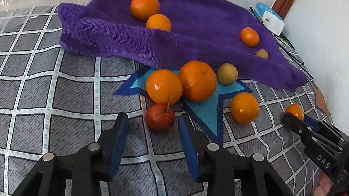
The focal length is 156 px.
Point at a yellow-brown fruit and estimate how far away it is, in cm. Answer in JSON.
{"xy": [227, 74], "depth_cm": 16.5}
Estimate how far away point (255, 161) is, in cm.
5.9
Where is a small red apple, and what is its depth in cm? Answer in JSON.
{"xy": [161, 117], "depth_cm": 11.6}
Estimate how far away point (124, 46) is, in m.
0.14
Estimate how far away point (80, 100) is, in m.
0.12
